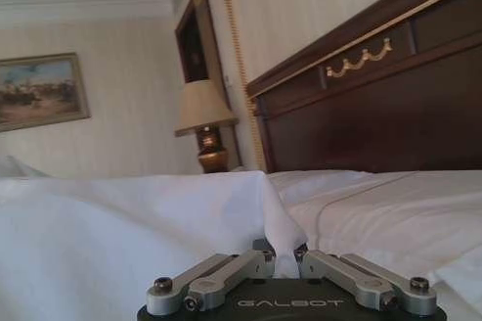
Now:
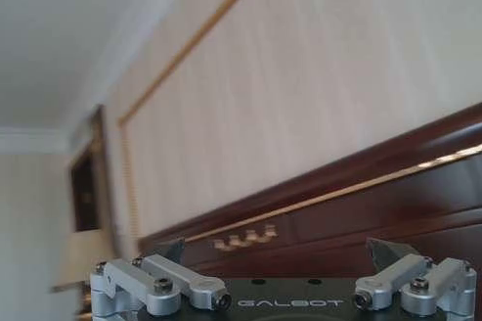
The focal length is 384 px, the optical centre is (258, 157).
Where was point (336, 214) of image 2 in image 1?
[471, 7]
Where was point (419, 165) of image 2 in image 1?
out of view
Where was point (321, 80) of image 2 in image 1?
out of view
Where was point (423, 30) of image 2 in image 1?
out of view
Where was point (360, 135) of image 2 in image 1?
out of view
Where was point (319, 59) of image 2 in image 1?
out of view
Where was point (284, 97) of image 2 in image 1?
out of view
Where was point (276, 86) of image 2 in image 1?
out of view
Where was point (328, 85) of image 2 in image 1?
out of view
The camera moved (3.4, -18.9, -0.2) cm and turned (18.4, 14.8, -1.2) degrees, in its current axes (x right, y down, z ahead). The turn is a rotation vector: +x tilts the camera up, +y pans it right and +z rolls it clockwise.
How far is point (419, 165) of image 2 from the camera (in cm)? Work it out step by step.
Match in image 1: out of view, so can't triangulate
Estimated depth: about 87.1 cm
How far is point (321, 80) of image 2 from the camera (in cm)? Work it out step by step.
Match in image 1: out of view, so can't triangulate
Estimated depth: about 119.1 cm
